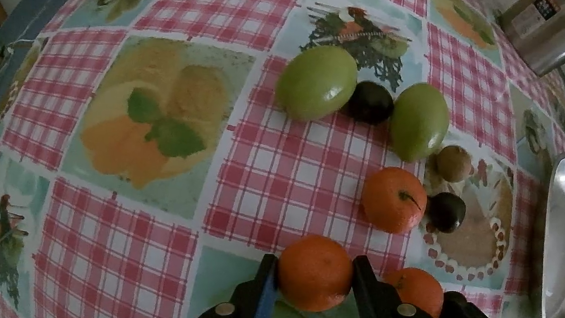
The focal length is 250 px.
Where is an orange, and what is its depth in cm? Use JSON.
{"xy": [314, 272], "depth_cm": 10.7}
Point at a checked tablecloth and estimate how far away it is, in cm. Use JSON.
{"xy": [266, 160], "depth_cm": 14.4}
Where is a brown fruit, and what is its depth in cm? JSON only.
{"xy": [452, 161], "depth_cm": 15.2}
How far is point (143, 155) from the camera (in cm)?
12.8
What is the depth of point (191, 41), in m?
0.14
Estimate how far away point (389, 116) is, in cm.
15.0
